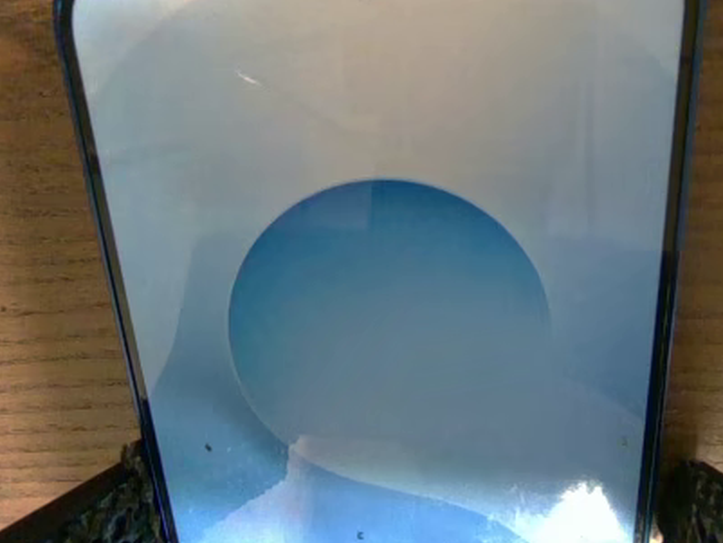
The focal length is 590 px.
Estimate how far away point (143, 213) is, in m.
0.079
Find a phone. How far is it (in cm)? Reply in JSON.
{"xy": [384, 134], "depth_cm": 7.4}
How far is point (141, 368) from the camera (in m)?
0.087
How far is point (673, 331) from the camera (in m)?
0.086
